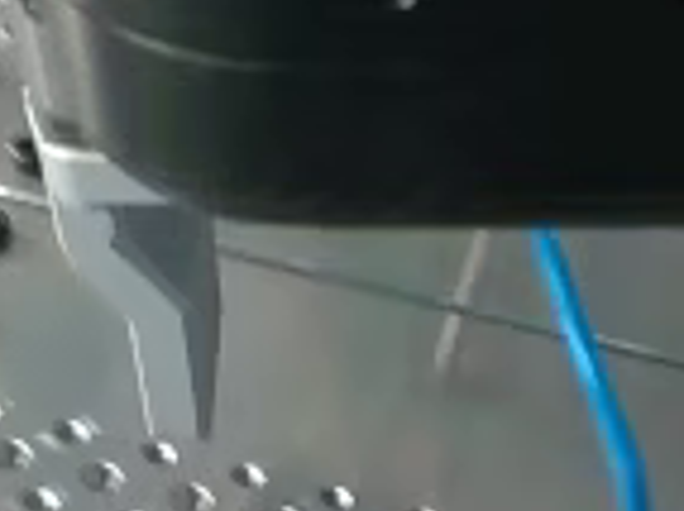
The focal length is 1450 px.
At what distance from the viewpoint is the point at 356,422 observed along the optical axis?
13.22 inches

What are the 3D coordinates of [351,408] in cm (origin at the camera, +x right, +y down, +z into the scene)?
(0.2, 3.6, 33.9)

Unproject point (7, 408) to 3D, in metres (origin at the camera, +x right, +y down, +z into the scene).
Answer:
(-0.074, 0.034, 0.319)

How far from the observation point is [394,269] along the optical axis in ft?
1.238

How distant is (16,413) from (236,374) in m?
0.052

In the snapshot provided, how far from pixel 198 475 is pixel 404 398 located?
0.056 m

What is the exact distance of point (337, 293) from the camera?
367mm

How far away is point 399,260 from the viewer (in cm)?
38.0

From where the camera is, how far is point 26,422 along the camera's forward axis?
317 mm

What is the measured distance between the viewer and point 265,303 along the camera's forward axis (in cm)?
36.0

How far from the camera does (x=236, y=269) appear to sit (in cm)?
36.7

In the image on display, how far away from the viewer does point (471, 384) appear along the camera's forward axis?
351 millimetres

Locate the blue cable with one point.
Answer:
(595, 398)
